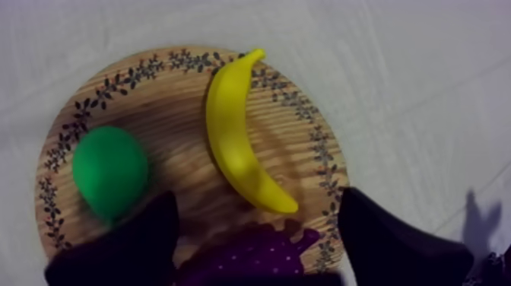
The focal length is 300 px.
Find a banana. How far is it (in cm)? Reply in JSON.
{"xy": [231, 129], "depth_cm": 24.9}
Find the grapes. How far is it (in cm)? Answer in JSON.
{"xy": [255, 261], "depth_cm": 23.9}
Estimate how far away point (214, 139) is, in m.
0.25
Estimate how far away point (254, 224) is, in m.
0.28
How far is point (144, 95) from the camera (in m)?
0.26
